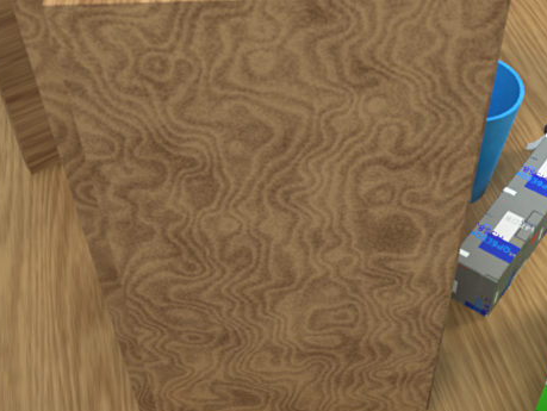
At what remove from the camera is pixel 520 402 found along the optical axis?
0.598 metres

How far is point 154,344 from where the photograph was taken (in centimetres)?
51.7

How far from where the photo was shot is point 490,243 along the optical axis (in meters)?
0.633

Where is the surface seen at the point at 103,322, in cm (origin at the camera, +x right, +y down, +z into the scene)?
(-13.1, 9.0, 65.6)

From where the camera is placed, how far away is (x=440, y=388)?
1.993ft

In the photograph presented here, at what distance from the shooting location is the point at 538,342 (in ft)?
2.064

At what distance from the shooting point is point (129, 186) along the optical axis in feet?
1.343

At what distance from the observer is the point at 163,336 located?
20.08 inches

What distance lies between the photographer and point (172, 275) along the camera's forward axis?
46.4 cm

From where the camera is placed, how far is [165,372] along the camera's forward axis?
0.541 m
